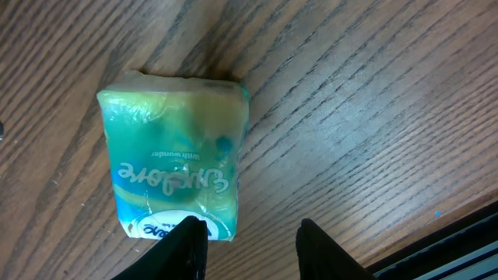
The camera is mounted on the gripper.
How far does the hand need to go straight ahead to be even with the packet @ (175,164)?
1.2 cm
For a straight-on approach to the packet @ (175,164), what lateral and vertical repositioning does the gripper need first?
2.7 cm to the left; 2.1 cm up
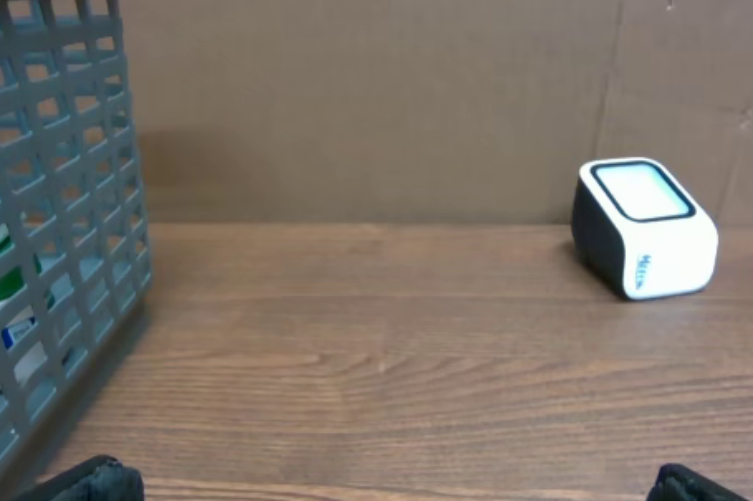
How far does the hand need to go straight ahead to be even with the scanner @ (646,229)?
35.5 cm
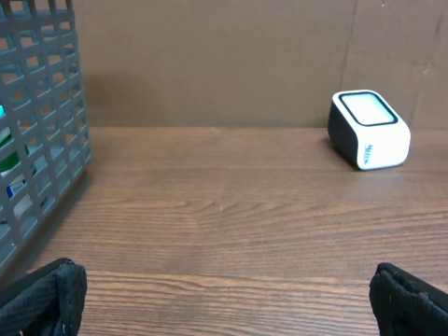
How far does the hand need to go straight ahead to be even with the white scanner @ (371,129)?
35.7 cm
